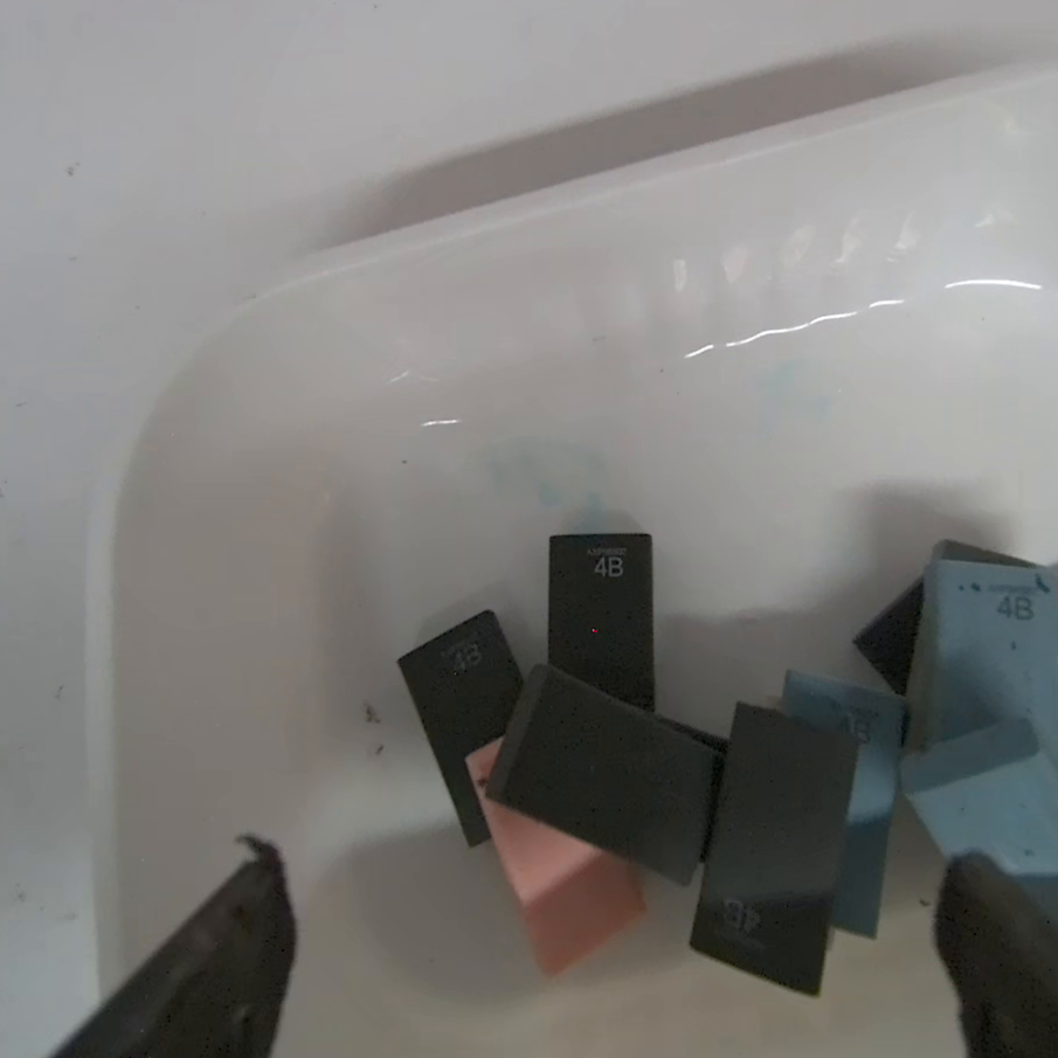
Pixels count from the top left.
Query: To get the black eraser at column 789, row 766 over to the pink eraser at column 579, row 892, would it have to go right or left in the image?
Result: left
Query: Is the black eraser at column 789, row 766 too wide to fit between the fingers when they open to 4 centimetres?
Result: no
